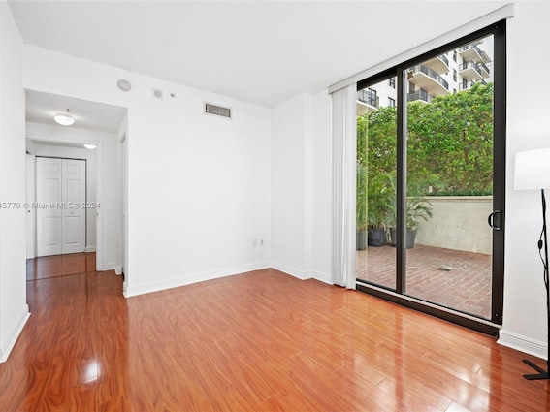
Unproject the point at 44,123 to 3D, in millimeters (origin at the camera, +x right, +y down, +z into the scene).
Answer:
(-3571, -1278, 4284)

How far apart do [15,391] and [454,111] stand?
4212mm

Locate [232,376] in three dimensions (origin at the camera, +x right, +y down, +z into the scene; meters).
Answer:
(-0.29, 1.19, 1.86)

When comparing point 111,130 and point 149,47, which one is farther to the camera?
point 111,130

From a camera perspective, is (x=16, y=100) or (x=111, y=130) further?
(x=111, y=130)

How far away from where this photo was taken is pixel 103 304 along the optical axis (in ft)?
10.5

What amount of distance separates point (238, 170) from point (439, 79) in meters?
3.01

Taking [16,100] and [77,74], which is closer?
[16,100]

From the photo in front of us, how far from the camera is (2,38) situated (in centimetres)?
219

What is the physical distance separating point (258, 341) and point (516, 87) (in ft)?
9.91

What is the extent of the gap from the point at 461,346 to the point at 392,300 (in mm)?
977

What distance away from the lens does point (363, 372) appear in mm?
1848

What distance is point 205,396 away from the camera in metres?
1.68

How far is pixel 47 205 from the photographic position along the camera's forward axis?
19.5 feet

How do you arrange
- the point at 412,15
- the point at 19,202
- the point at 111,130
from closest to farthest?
the point at 412,15, the point at 19,202, the point at 111,130

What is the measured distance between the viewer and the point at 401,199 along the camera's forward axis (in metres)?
3.04

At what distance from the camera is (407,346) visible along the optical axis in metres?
2.16

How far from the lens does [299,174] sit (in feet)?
13.8

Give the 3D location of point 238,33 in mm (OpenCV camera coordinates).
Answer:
(-356, -1697, 2630)

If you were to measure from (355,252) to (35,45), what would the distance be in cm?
437

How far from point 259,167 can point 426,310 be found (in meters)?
3.26

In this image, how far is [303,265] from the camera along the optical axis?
4093mm

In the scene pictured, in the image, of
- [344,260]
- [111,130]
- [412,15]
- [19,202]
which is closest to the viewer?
[412,15]
